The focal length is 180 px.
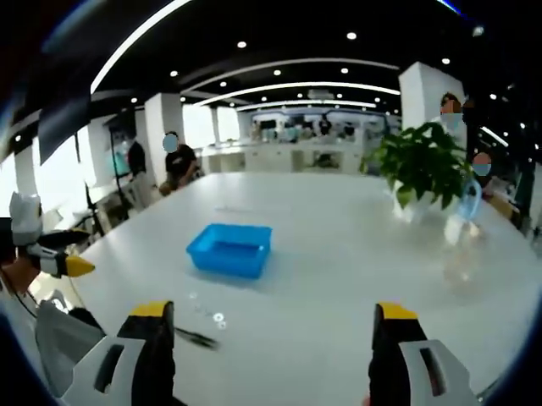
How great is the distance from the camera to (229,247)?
0.441 meters

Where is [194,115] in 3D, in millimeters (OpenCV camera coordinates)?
(-2227, -2855, 4149)

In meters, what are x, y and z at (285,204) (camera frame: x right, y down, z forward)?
(0.048, -0.044, 0.670)

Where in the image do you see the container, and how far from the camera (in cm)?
(229,249), 43.6 cm

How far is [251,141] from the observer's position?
4.945 meters

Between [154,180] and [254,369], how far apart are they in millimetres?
4666

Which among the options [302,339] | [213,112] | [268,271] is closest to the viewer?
[302,339]

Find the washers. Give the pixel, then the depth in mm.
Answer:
[215,320], 257 mm

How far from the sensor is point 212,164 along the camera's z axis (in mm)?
3129

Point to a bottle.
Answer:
[461,245]

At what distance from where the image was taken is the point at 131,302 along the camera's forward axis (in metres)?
0.266

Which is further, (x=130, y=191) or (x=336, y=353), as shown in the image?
(x=130, y=191)

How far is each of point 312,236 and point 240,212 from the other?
28.1 centimetres

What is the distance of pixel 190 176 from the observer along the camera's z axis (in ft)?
6.837

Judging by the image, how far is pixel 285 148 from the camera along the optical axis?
2.508m

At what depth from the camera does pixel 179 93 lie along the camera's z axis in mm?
2930

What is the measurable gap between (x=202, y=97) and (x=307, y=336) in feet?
17.588

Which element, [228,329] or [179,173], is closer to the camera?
[228,329]

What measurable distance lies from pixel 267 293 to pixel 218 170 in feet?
10.823

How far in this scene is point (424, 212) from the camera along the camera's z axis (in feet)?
1.414
